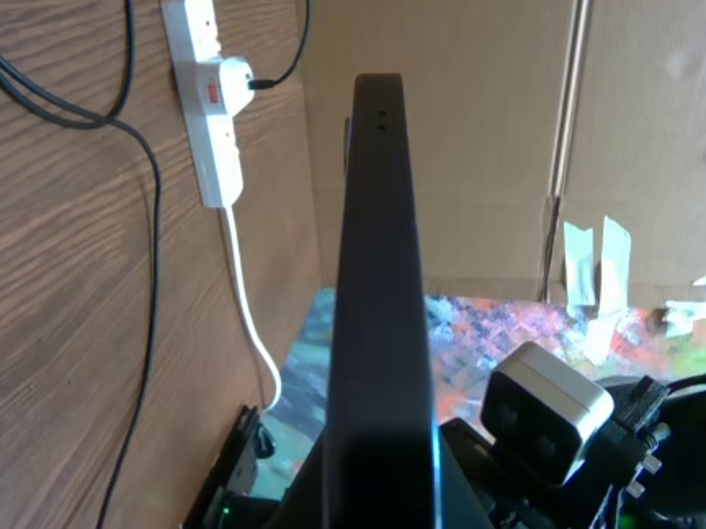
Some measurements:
More than 220 mm between the camera and point <8, 77>? Return a boolean. Answer: true
If you stretched a string from point <687, 200> straight to point <613, 302>, how long would it be? Answer in a sentence. Answer: Point <687, 200> and point <613, 302> are 230 mm apart.
distance camera point <613, 302>
Answer in a sentence. Answer: In this image, the depth of point <613, 302> is roughly 977 mm.
Ranking point <623, 314> and point <265, 131> by distance from the camera, which comes out farther? Answer in a sentence. Answer: Of point <623, 314> and point <265, 131>, the camera is farther from point <623, 314>.
What depth would a depth sensor at the camera report for point <667, 30>? Answer in a sentence. Answer: The camera sees point <667, 30> at a depth of 748 mm.
